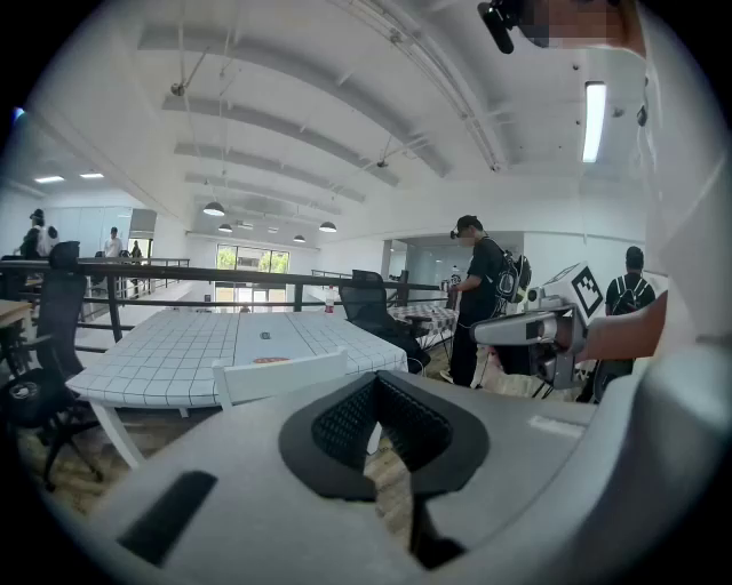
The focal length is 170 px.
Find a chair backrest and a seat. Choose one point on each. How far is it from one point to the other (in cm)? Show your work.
Chair backrest: at (240, 384), depth ≈ 33.7 cm
Seat: at (364, 305), depth ≈ 152.8 cm
Difference across the image ≈ 28.5 cm
Depth difference = 152.8 - 33.7 = 119.1 cm
Straight-line distance = sqrt(difference across the image^2 + depth difference^2) = sqrt(28.5^2 + 119.1^2) = 122.5 cm
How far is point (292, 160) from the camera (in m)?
3.394
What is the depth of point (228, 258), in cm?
490.2
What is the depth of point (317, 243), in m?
6.128
